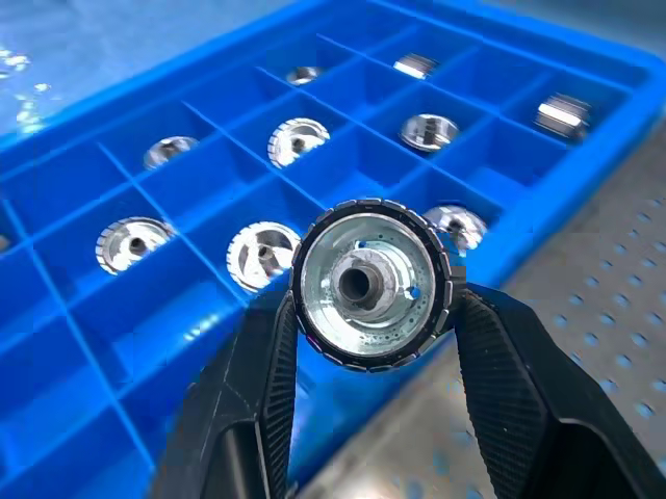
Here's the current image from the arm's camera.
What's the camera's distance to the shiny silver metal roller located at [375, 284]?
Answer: 3.7 inches
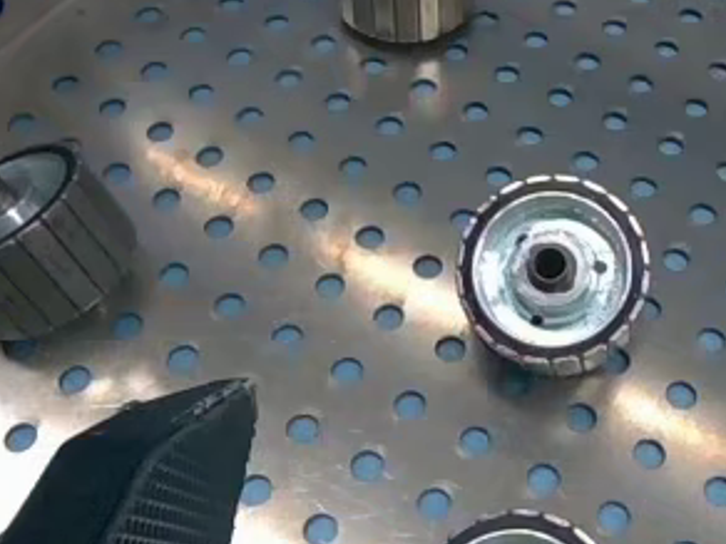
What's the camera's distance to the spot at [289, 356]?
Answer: 8.9 inches
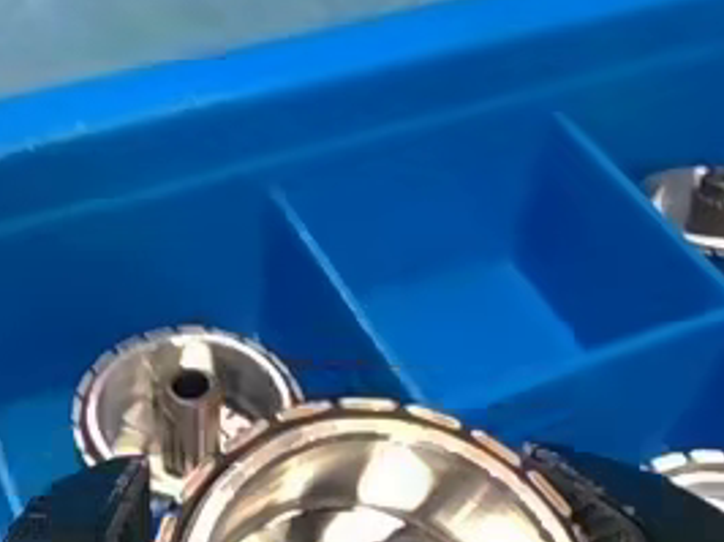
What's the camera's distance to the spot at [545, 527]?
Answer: 3.5 inches
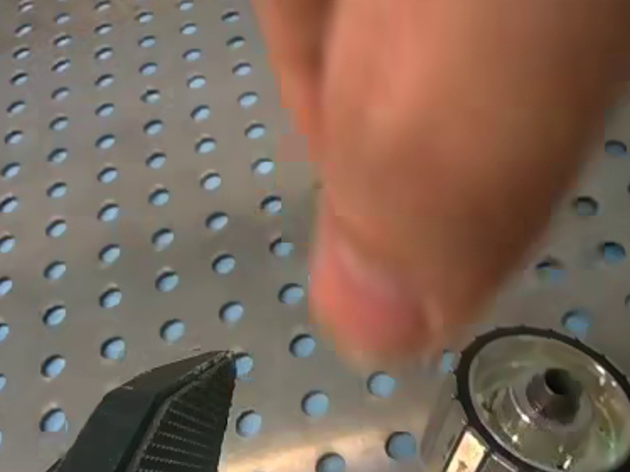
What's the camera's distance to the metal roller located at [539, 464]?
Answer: 4.2 inches
